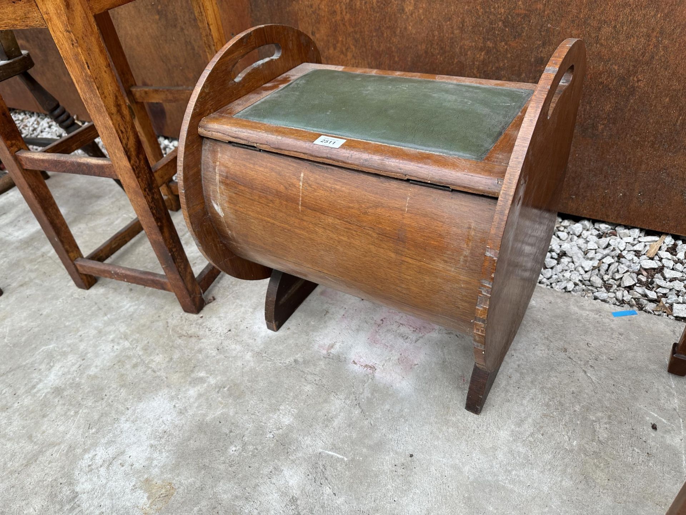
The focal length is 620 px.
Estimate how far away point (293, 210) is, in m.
0.811
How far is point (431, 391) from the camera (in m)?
0.959
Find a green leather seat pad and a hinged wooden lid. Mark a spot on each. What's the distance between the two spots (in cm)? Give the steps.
Green leather seat pad: pixel (394, 111), depth ≈ 81.8 cm
Hinged wooden lid: pixel (382, 123), depth ≈ 78.8 cm
Offset across the image ≈ 3.0 cm
Depth offset = 81.8 - 78.8 = 3.0 cm
Total distance = √(offset across the image² + depth offset²) = √(3.0² + 3.0²) = 4.2 cm
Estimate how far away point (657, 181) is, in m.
1.126
